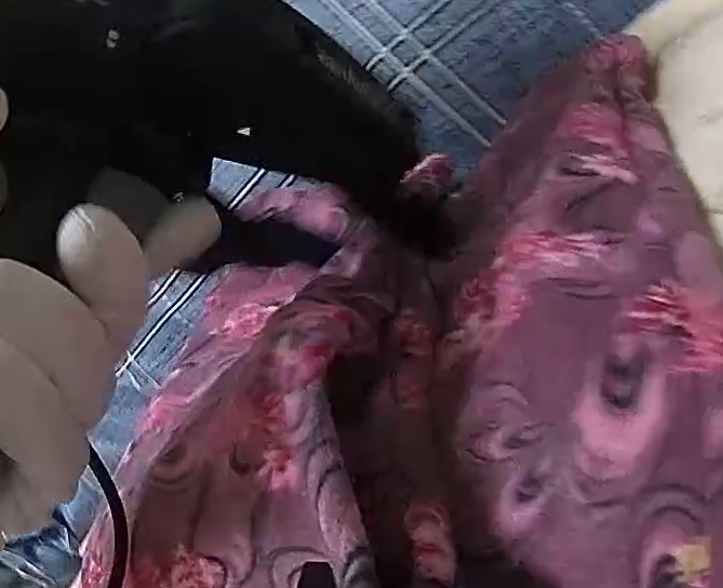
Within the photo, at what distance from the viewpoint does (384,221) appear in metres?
0.209

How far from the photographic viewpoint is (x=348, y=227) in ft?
0.692

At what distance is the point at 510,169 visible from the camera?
0.725ft

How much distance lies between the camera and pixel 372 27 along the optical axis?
0.326m

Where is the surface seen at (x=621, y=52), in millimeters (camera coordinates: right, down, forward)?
(95, -94, 225)

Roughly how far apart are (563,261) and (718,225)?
0.040 metres

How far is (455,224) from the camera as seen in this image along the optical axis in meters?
0.227

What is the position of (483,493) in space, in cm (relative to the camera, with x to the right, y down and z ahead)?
(2.4, 3.9, 12.4)

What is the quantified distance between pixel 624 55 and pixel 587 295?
0.132 m

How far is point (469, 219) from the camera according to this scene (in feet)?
0.724

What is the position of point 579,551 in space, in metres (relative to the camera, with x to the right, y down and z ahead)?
(0.035, 0.040, 0.096)

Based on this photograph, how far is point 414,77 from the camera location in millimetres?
331

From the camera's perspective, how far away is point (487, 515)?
11.9 centimetres

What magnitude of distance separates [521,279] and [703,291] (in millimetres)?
55

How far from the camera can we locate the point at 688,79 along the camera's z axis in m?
0.192
